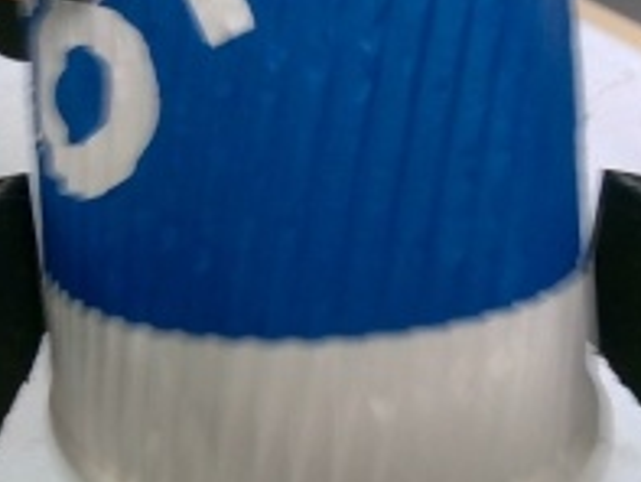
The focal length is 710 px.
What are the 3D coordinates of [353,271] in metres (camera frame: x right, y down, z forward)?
(0.003, 0.003, 0.079)

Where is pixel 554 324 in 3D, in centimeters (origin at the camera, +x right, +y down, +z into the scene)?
(2.8, 1.0, 8.9)

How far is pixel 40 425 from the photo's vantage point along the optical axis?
23.1cm

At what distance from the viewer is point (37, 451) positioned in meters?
0.222

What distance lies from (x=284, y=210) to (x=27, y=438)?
0.616ft

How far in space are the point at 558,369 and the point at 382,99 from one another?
0.041 metres

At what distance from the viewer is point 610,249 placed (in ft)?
0.343

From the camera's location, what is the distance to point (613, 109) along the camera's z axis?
42.0 cm

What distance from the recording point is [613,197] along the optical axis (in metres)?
0.104

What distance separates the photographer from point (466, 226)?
80 mm

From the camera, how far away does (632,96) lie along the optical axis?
0.433 meters

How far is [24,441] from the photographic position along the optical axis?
0.737 feet

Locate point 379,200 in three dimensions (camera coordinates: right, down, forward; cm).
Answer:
(0.6, -0.4, 7.7)

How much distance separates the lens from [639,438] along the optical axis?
24.7 centimetres

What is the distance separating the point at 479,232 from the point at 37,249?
0.061 meters
